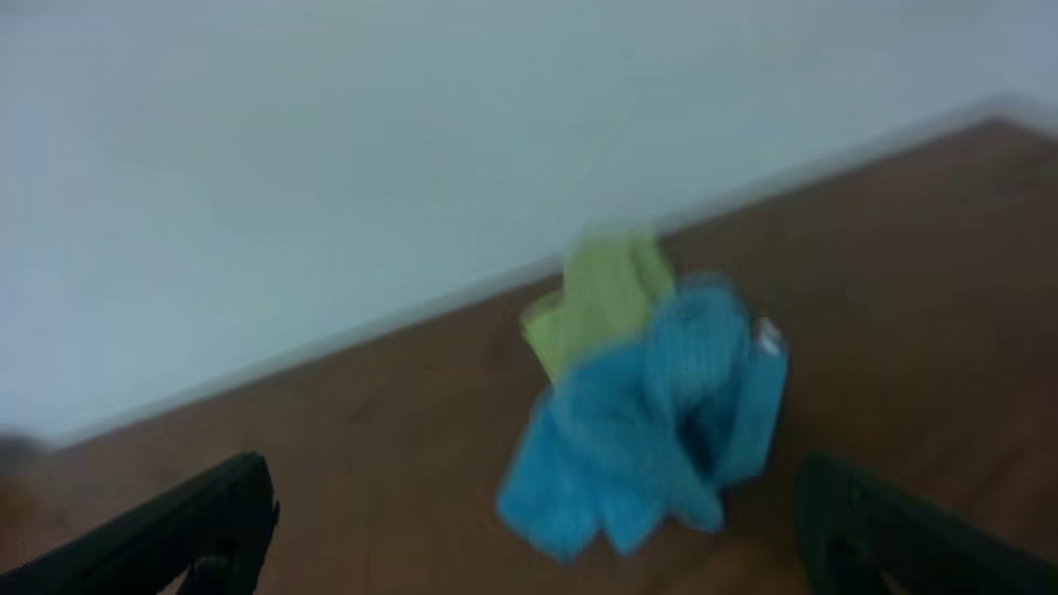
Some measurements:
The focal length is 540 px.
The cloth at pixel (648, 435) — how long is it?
about 218 mm

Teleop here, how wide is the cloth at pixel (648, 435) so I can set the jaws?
about 129 mm

